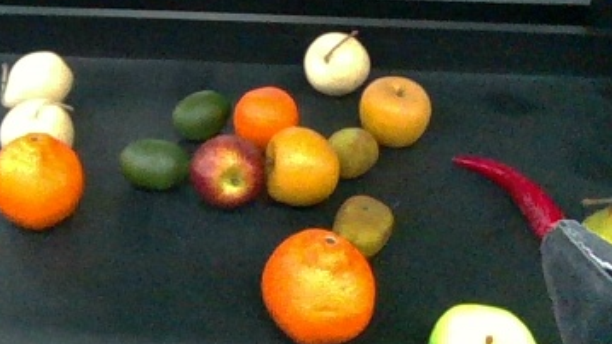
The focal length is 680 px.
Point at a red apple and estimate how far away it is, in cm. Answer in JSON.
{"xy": [227, 162], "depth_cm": 72.2}
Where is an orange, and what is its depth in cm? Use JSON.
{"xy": [317, 285], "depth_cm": 56.1}
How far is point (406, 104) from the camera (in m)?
0.839
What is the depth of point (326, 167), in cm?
73.1
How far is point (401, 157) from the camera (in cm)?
83.2
